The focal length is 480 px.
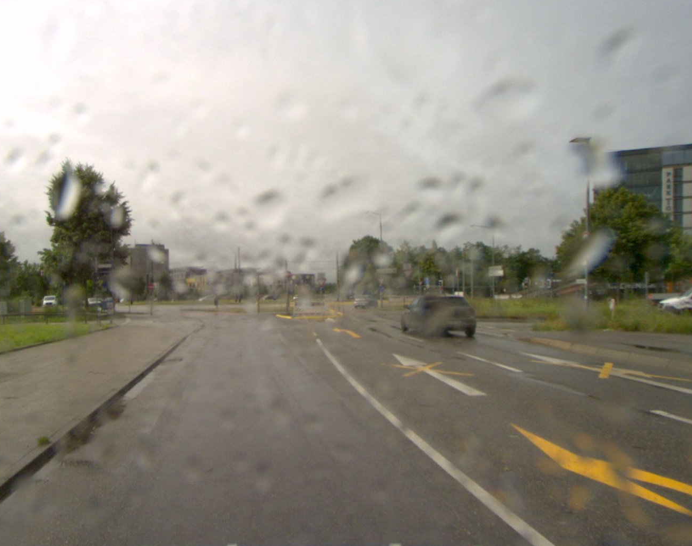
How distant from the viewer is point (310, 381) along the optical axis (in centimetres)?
934

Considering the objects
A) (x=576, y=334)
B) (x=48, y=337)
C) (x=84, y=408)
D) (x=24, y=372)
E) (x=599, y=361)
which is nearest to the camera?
(x=84, y=408)

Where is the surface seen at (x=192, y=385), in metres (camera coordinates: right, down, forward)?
(-2.98, 2.16, 8.77)

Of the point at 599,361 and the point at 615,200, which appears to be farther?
the point at 615,200

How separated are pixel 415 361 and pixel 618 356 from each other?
4.32 metres

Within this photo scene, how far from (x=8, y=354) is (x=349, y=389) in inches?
367

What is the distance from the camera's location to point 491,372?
10702 millimetres

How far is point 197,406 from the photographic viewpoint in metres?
7.09

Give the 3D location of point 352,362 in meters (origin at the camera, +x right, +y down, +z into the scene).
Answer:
(0.03, 2.20, 12.03)

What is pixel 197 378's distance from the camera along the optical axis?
950 centimetres

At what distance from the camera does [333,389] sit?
8.62 m

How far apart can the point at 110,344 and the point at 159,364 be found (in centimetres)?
481

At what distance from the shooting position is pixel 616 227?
60.3 m

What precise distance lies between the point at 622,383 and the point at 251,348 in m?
9.47

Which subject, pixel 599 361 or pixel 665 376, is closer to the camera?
pixel 665 376

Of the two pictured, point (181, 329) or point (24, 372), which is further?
point (181, 329)

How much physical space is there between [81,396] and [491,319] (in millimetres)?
27988

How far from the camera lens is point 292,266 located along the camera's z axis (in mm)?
35981

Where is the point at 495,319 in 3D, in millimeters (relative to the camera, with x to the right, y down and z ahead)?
(8494, 2927, 32057)

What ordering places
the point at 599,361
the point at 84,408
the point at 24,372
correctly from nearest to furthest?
the point at 84,408
the point at 24,372
the point at 599,361

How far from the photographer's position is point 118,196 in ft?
116

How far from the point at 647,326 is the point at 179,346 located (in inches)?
633

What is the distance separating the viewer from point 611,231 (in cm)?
6150
